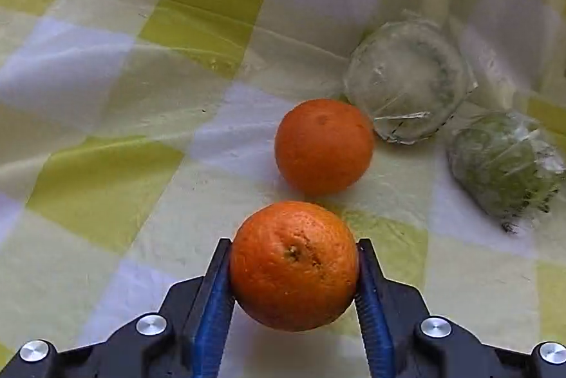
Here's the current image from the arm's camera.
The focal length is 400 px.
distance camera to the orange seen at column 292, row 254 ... 9.3 centimeters
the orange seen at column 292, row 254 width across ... 3.3 centimeters
